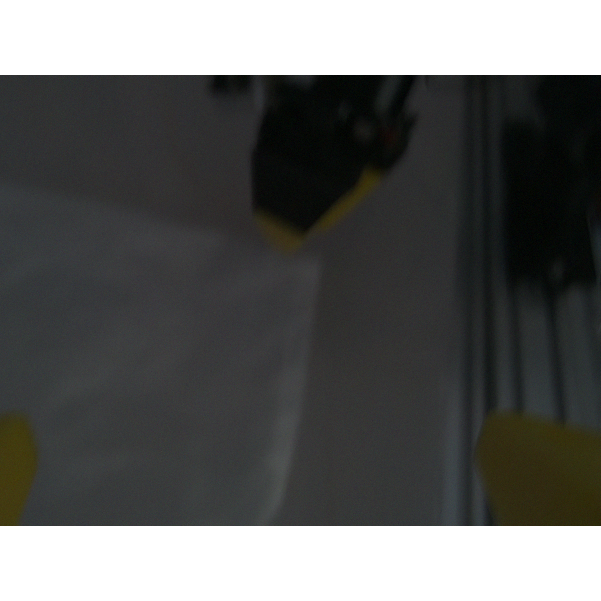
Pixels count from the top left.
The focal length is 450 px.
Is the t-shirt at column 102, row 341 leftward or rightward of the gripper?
left
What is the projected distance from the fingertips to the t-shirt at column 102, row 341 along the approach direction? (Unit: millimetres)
roughly 228 millimetres
